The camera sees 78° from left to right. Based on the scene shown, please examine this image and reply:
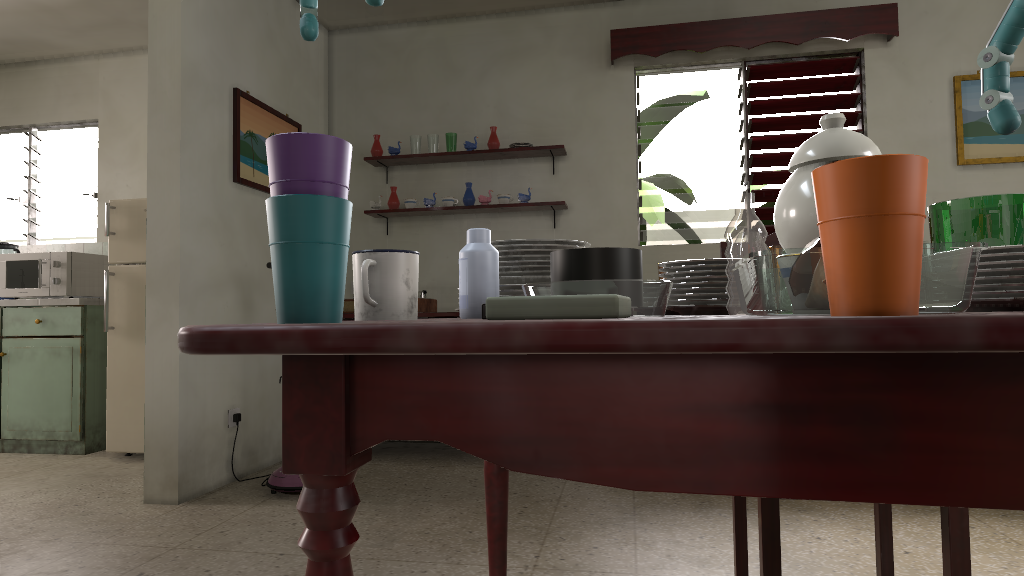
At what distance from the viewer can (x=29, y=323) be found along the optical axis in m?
3.71

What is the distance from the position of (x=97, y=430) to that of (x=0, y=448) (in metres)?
0.59

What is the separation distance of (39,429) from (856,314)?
14.587 ft

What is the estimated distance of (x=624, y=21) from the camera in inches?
146.59

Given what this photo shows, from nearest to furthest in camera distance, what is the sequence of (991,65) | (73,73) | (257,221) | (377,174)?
(991,65)
(257,221)
(377,174)
(73,73)

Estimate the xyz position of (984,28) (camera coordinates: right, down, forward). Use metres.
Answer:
(2.514, -1.381, 3.378)

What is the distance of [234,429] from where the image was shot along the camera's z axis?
301.1 centimetres

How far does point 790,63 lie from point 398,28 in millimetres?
2341

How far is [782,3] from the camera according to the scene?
356.8 centimetres

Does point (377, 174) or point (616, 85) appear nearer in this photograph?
point (616, 85)

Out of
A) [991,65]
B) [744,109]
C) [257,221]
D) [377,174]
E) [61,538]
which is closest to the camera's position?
[991,65]

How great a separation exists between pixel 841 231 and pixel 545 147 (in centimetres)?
323.2

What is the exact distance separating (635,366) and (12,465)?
4073 mm

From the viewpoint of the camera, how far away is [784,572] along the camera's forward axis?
1.86 metres

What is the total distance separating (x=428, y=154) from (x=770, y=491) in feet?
11.14

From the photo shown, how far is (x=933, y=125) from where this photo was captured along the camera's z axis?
340.4cm

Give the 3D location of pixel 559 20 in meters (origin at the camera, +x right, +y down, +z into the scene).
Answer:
(0.284, -1.598, 3.793)

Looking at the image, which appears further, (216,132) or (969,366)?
(216,132)

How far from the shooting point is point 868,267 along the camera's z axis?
443mm

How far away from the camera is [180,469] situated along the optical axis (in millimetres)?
2644

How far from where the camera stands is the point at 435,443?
12.519ft

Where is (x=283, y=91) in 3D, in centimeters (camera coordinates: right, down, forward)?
(-126.5, -108.8, 351.5)

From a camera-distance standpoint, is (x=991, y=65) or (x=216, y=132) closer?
(x=991, y=65)
